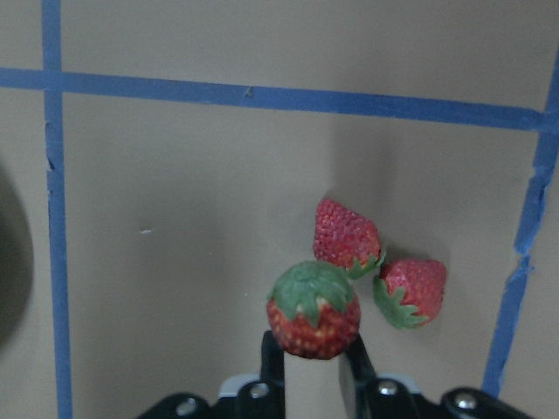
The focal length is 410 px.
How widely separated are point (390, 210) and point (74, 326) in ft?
0.614

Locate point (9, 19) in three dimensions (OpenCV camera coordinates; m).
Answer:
(-0.134, -0.094, 0.198)

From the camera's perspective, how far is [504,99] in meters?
0.181

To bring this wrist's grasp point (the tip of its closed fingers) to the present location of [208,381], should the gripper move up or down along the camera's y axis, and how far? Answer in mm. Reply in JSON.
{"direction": "down", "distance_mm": 39}

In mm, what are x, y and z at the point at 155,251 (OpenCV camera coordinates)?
(-67, 22, 216)

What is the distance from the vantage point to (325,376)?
221 millimetres

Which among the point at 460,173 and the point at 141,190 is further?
the point at 141,190

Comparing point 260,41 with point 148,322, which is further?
point 148,322

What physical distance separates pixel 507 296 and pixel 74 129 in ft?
0.764

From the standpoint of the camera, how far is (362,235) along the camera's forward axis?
0.178 meters

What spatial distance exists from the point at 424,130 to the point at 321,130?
4.7 centimetres

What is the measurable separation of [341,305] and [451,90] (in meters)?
0.116

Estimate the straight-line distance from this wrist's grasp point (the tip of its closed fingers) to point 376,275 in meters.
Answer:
0.052

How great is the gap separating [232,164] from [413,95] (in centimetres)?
9.1

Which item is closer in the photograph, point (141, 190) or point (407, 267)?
point (407, 267)

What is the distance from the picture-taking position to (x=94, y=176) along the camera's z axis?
211 mm

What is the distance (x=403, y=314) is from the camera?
17.7cm

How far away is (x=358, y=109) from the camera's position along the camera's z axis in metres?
0.189

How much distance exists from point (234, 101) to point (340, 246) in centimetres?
8.5

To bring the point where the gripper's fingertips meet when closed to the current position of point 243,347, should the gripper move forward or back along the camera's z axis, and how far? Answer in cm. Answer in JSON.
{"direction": "forward", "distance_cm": 6.2}

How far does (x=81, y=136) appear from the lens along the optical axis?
20.7cm

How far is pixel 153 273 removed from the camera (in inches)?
8.62

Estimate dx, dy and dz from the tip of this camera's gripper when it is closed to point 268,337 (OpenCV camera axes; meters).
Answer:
(-0.017, -0.010, -0.007)

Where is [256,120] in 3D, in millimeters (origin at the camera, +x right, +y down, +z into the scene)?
(-12, -43, 195)

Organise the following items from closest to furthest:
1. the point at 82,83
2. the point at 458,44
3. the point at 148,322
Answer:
the point at 458,44 → the point at 82,83 → the point at 148,322

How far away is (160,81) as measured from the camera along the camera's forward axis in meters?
0.196

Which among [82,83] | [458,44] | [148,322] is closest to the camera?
[458,44]
